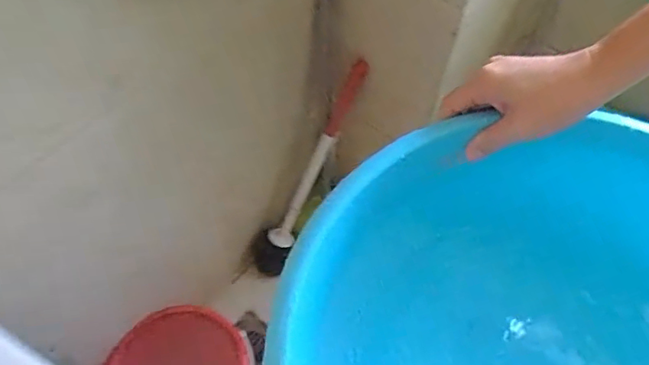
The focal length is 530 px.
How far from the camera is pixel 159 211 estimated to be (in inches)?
30.73

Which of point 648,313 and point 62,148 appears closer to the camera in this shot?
point 648,313

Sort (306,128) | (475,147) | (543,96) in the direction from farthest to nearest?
(306,128), (475,147), (543,96)

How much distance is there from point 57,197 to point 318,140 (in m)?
0.544

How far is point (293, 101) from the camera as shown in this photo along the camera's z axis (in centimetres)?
95.1

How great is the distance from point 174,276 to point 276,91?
373 mm

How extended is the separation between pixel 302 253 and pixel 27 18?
12.21 inches

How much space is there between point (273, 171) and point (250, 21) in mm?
313

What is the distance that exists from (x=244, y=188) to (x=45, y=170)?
46.2cm

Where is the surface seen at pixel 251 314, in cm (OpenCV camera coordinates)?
(-15.2, 27.7, 110.9)

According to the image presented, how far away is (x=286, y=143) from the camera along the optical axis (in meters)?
0.997

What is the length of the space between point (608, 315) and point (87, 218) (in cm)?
56.3

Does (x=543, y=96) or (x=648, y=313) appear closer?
(x=543, y=96)

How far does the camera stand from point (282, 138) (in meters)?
0.989

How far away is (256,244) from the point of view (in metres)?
1.088

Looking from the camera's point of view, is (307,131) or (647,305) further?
(307,131)

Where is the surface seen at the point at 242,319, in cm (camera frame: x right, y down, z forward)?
(-17.1, 28.5, 110.4)

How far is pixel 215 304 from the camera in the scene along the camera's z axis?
1.079 m

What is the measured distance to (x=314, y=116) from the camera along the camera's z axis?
0.992 meters

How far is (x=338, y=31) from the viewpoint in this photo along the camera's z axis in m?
0.880

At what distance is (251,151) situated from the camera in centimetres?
95.3

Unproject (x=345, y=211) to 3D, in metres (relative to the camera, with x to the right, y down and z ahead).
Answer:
(0.016, 0.023, 0.427)

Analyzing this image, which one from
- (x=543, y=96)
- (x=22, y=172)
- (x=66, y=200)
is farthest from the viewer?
(x=66, y=200)
